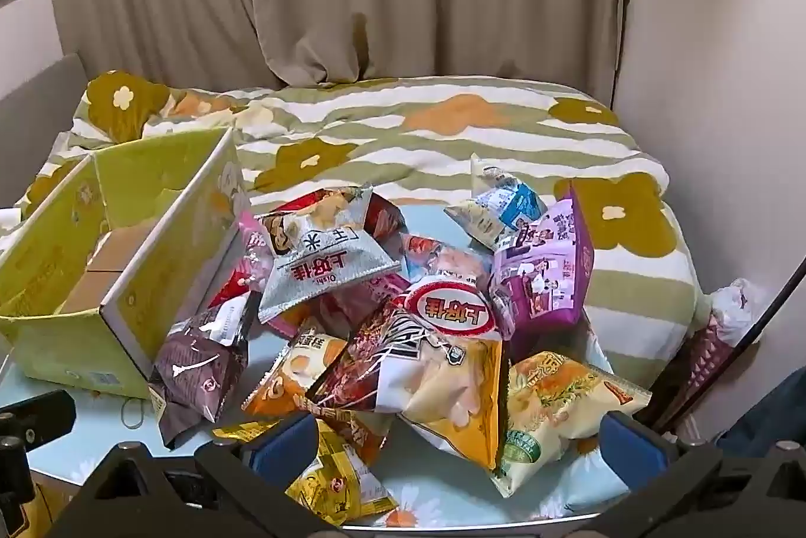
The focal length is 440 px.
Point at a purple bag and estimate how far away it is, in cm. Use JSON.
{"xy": [542, 266], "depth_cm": 31.5}
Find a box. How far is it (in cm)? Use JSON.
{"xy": [80, 316], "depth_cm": 24.8}
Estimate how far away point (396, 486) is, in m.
0.297
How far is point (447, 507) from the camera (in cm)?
28.8
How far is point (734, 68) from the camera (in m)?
0.719
